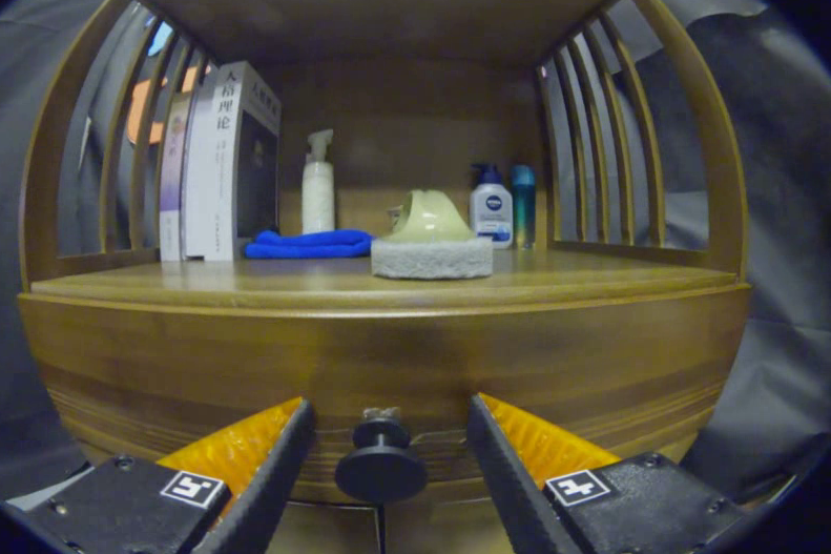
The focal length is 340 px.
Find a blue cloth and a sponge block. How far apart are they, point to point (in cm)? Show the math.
Blue cloth: at (344, 244), depth ≈ 34.1 cm
Sponge block: at (451, 260), depth ≈ 17.0 cm
Offset across the image ≈ 8.3 cm
Depth offset = 34.1 − 17.0 = 17.1 cm
Total distance = √(offset across the image² + depth offset²) = √(8.3² + 17.1²) = 19.0 cm
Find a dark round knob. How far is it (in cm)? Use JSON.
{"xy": [380, 470], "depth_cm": 10.2}
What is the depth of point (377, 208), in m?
0.48
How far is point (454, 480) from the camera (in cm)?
14.3
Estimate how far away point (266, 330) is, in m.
0.14
